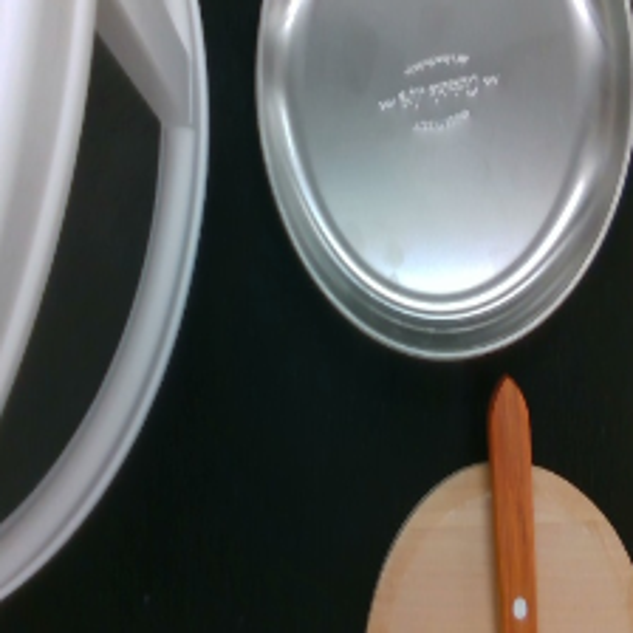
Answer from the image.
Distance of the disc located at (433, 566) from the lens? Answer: 0.314 metres
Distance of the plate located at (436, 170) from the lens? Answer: 0.318 metres
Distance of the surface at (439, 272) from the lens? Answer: 0.317 metres
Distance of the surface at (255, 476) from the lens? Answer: 0.317 metres
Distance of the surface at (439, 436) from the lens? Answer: 0.318 metres
